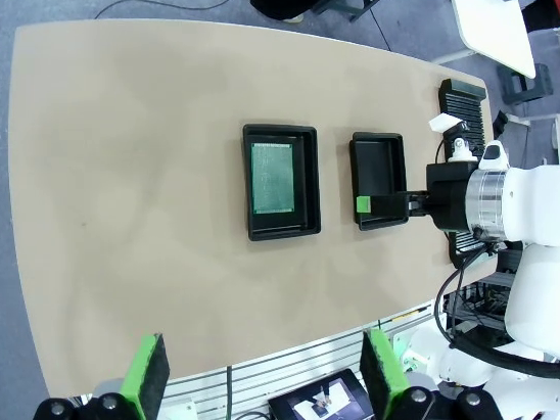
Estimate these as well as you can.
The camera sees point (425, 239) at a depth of 83.2 centimetres.
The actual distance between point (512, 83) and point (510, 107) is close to 25.4 centimetres.
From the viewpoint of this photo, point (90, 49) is 47.9 centimetres away.
